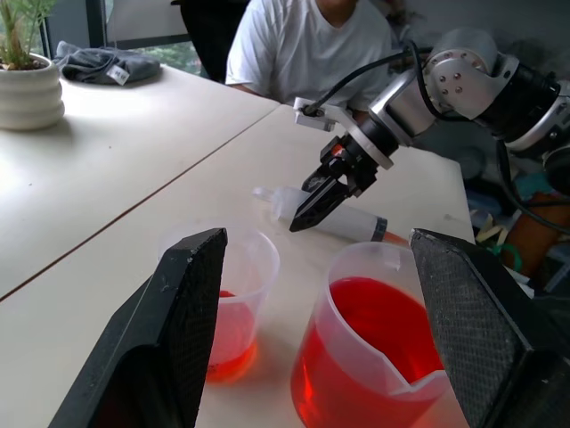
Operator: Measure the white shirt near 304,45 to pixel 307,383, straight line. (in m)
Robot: Approx. 0.925 m
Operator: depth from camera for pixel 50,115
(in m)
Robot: Approx. 0.461 m
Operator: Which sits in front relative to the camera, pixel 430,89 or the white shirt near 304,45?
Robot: Pixel 430,89
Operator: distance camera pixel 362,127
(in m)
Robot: Approx. 0.342 m
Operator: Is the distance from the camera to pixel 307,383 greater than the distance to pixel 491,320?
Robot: Yes
